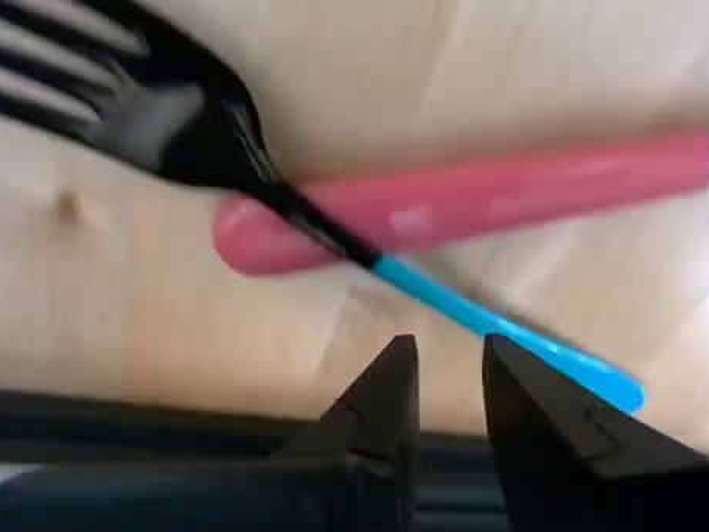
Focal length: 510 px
sideways offset the pink-handled utensil at <504, 192> vs gripper
Round it.
1 centimeter right

